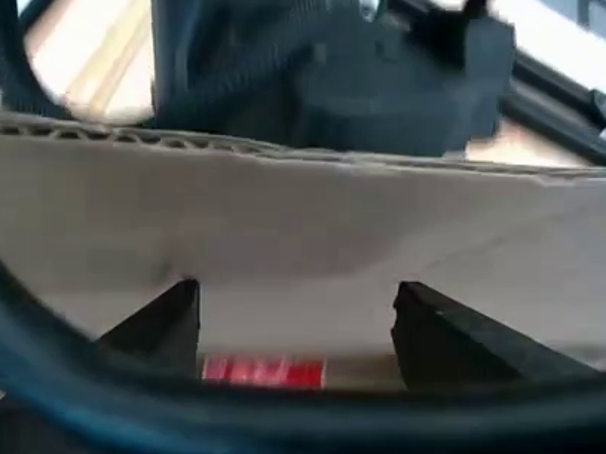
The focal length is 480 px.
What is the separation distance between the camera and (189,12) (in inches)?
5.17

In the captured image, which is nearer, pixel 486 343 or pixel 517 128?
pixel 486 343

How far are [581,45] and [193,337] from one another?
0.605m

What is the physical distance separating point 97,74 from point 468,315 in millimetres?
306

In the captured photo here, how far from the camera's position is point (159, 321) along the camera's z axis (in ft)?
0.262

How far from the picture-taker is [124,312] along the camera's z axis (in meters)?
0.131

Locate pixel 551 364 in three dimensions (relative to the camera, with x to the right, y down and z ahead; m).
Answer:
(0.034, 0.019, 0.070)

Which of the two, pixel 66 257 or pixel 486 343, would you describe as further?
pixel 66 257

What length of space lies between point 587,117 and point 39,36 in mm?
496

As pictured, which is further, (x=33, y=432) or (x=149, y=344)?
(x=149, y=344)

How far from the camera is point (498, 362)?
7.1cm

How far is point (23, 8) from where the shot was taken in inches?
12.14

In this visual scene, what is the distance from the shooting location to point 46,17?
313mm

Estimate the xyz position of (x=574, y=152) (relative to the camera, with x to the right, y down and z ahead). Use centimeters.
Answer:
(25.6, -7.1, 48.4)

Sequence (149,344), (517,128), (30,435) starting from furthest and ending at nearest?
(517,128) > (149,344) > (30,435)

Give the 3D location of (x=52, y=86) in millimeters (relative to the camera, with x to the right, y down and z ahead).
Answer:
(-164, -92, 299)

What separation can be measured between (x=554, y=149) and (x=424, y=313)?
0.450 meters

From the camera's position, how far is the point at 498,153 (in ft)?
1.453

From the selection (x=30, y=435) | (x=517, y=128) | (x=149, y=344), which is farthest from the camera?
(x=517, y=128)

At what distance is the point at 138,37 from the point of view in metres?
0.337

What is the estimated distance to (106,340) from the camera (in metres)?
0.071

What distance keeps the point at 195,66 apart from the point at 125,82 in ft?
0.701

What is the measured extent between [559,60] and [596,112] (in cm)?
7.1
